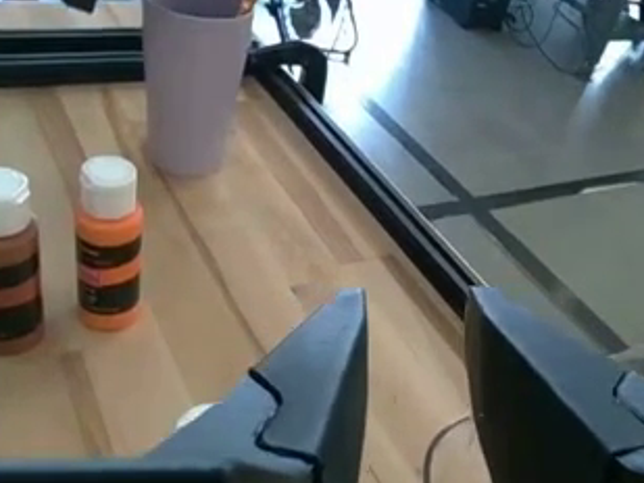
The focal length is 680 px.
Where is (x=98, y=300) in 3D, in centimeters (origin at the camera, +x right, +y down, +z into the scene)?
(-12.0, 3.2, 37.8)

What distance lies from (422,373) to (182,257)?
0.563 feet

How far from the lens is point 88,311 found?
1.262ft

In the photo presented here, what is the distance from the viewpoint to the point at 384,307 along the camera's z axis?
449mm

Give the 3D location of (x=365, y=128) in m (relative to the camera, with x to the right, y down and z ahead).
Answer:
(0.160, -0.412, 2.426)

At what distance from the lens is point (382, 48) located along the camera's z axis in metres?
3.014

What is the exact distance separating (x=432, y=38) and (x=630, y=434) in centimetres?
337.3

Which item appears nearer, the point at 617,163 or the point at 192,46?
the point at 192,46

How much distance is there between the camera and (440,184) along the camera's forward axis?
2.207 m

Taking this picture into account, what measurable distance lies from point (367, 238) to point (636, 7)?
11.126 ft

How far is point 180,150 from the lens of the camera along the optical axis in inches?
20.07

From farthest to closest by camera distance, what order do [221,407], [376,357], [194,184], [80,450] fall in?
[194,184] → [376,357] → [80,450] → [221,407]

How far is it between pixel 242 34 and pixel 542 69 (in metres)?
3.017

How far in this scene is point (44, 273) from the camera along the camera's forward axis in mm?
419

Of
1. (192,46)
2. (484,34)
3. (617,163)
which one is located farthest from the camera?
(484,34)

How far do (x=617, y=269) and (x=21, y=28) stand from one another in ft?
5.967

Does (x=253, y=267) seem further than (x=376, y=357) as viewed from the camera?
Yes

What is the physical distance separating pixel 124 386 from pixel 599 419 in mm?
333

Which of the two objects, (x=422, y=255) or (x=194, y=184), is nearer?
(x=422, y=255)

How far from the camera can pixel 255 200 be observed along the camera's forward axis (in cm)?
51.3

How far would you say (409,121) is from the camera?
8.268 ft

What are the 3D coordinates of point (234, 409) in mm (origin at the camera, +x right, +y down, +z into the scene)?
(-9, 17, 69)

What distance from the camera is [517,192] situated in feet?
7.404
